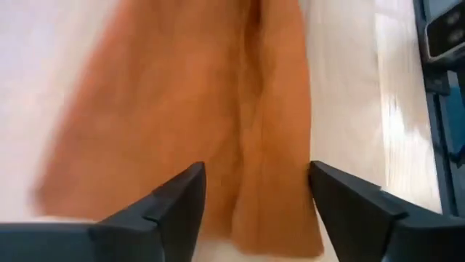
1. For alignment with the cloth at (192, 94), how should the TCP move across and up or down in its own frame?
left by 1.5 inches / up by 1.0 inches
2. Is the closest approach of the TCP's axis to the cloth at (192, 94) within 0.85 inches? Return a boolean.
false
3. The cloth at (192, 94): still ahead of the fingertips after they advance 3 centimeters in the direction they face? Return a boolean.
true
